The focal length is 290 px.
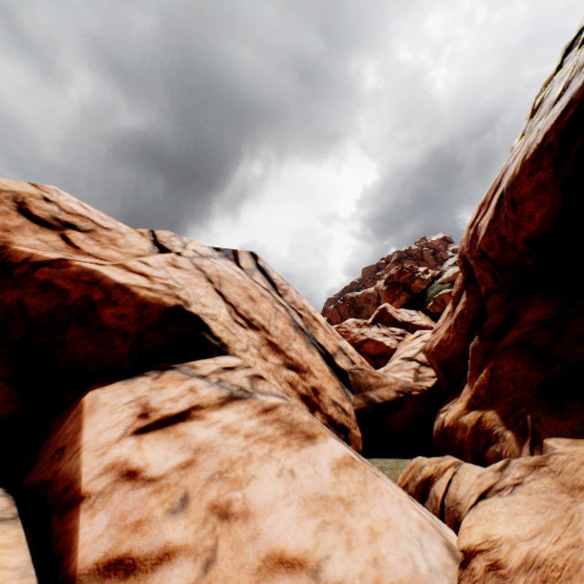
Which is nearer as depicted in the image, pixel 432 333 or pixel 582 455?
pixel 582 455

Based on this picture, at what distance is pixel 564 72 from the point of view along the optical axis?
24.7ft

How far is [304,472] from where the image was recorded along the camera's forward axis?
453 centimetres

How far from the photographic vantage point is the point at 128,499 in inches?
158

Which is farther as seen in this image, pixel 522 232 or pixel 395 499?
pixel 522 232

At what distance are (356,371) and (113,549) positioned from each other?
12719 mm

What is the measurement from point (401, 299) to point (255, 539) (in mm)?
67883

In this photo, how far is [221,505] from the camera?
3992 mm

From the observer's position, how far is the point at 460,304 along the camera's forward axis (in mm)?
12383

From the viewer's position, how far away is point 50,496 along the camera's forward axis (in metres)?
4.45

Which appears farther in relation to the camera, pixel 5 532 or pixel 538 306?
pixel 538 306

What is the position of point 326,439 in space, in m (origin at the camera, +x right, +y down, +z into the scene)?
(0.61, 2.62, 5.19)

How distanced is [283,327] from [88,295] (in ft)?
25.2

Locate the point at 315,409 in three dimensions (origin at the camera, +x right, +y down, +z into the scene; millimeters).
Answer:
(882, 4442, 11062)

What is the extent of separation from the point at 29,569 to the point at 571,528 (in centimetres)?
567

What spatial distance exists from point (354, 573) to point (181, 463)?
284 centimetres

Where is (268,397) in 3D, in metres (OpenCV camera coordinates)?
(-0.51, 2.30, 6.38)

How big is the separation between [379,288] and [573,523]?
76382mm

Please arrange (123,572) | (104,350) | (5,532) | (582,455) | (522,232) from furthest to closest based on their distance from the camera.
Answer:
(104,350) → (522,232) → (5,532) → (582,455) → (123,572)

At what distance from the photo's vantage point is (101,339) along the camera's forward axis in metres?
7.32

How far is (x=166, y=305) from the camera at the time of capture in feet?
26.9

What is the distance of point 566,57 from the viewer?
10305 millimetres

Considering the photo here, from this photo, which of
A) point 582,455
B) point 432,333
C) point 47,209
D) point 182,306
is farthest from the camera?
point 432,333
